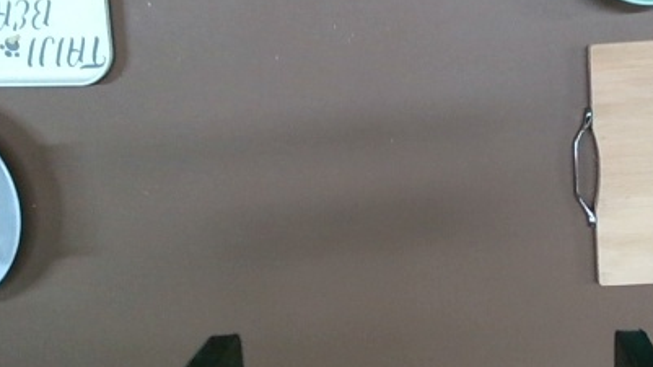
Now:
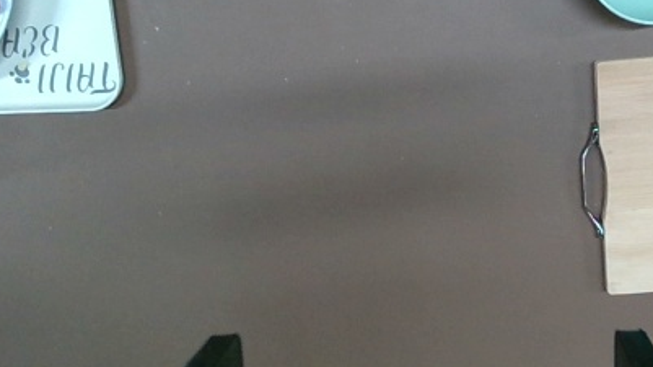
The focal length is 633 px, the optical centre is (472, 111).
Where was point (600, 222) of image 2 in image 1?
[592, 210]
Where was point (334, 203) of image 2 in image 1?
[322, 185]
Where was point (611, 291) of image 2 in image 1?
[602, 282]
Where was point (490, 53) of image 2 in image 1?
[483, 34]
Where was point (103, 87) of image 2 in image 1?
[93, 62]
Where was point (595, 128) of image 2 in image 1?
[588, 113]
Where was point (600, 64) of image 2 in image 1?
[594, 47]
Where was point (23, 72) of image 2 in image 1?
[13, 45]
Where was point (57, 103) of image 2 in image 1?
[46, 77]
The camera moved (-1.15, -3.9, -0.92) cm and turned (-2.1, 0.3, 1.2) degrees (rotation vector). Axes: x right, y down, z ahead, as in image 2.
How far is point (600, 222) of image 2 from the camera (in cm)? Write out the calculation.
Match in image 1: (592, 210)
Lens distortion: small
Corrected for the turn = (592, 210) rotated by (2.1, -0.3, -1.2) degrees = (590, 184)
Shift in y = 184 - 222 = -38 px
Pixels from centre = 184 - 111 = 73 px
Depth = (focal length * move down - pixels from centre * move ahead) / shift = (633 * (-3.9) - 73 * (-0.92)) / (-38) = (-2468.7 - (-67.16)) / (-38) = -2401.54 / (-38) = 63.2 cm
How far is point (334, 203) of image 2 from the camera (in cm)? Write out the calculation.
Match in image 1: (322, 185)
Lens distortion: small
Corrected for the turn = (322, 185) rotated by (2.1, -0.3, -1.2) degrees = (320, 165)
Shift in y = 165 - 203 = -38 px
Pixels from centre = 165 - 111 = 54 px
Depth = (focal length * move down - pixels from centre * move ahead) / shift = (633 * (-3.9) - 54 * (-0.92)) / (-38) = (-2468.7 - (-49.68)) / (-38) = -2419.02 / (-38) = 63.7 cm
